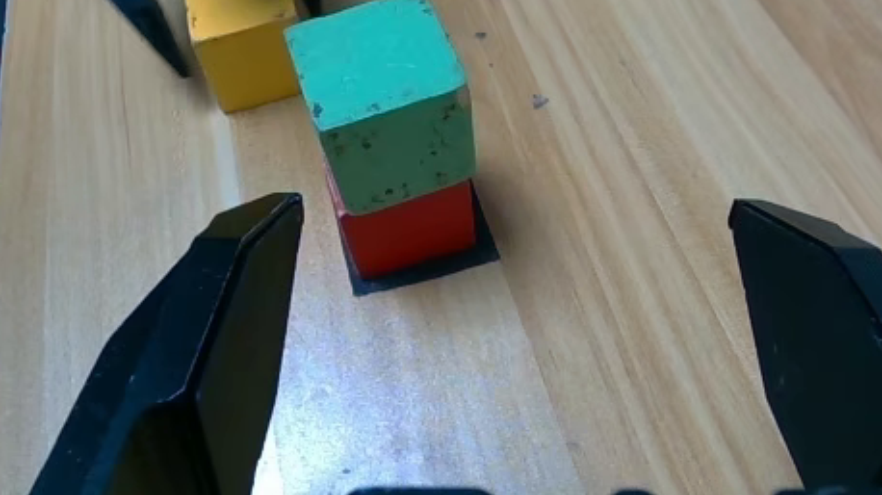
Suppose a pointer is wrongly resting on the yellow block seen at (239, 2) instead of the green block seen at (380, 72). To fix it, should it slide left or right in the picture?
Right.

From the camera's viewpoint, would 'go right of the green block seen at (380, 72)' be a good hint for finding the yellow block seen at (239, 2)?
No.

